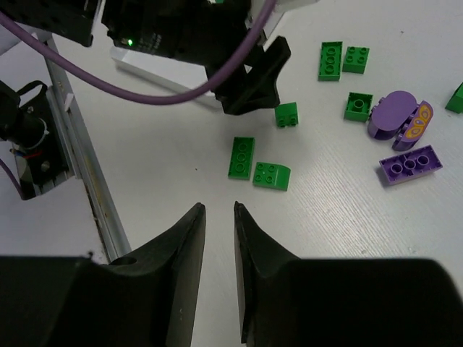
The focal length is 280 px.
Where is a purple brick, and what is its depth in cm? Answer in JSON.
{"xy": [407, 166], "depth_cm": 36.4}
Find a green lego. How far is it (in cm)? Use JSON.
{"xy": [272, 176], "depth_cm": 39.4}
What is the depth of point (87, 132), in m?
0.538
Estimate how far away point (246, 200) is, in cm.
41.4
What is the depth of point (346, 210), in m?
0.374
